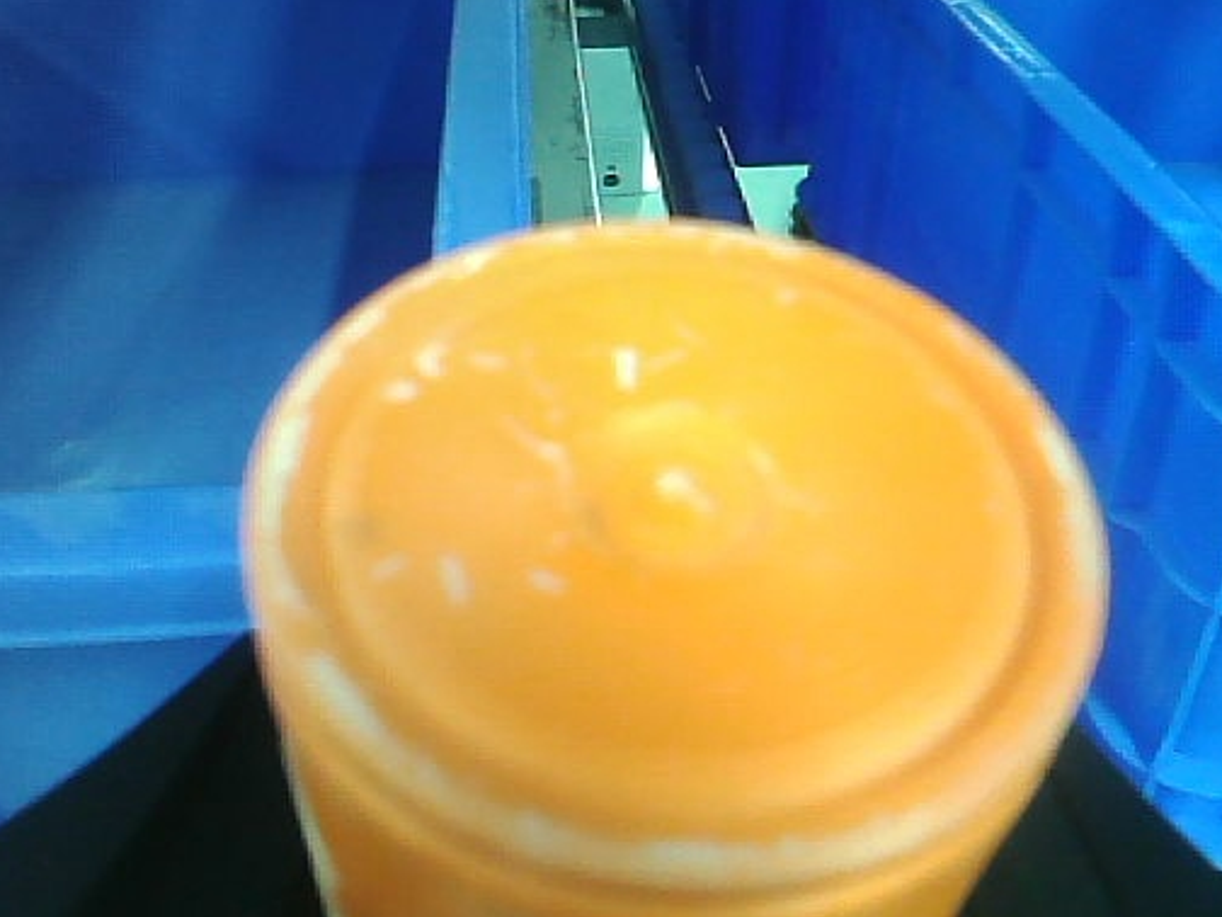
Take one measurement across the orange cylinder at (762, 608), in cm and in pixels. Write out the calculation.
Real size ≈ 5.2 cm
Endpoints: (253, 608), (1104, 608)
Size in the image = 1104 - 253 = 851 px
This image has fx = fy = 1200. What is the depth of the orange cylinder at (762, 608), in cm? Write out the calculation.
Depth = focal length × real size / size in the image = 1200 × 5.2 / 851 = 7.3 cm
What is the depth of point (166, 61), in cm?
55.9
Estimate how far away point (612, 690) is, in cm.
6.8
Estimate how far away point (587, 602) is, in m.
0.071
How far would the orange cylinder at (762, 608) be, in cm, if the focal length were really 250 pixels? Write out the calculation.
Depth = focal length × real size / size in the image = 250 × 5.2 / 851 = 1.5 cm
